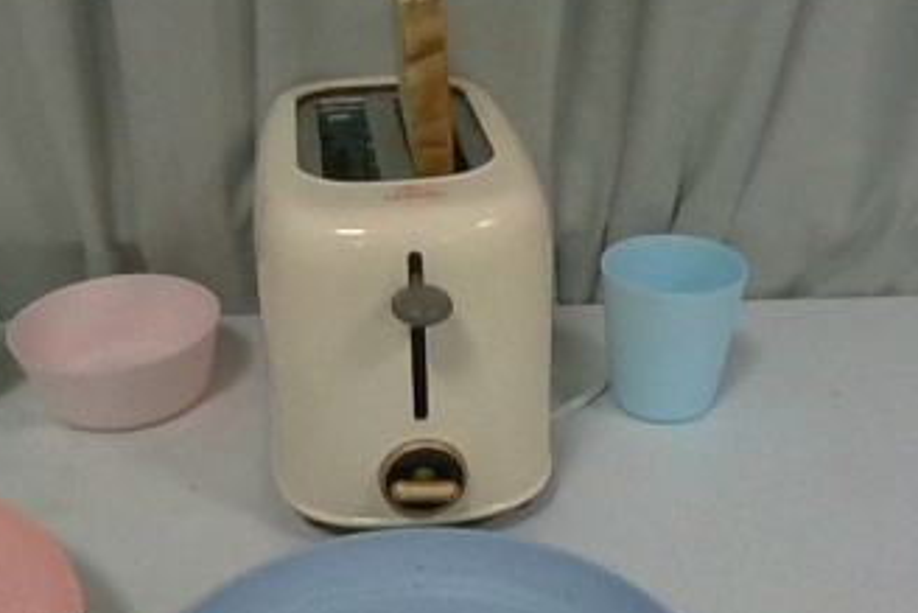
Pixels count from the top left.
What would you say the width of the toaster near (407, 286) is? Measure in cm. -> 12.6 centimetres
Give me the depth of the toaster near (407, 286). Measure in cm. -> 45.0 centimetres
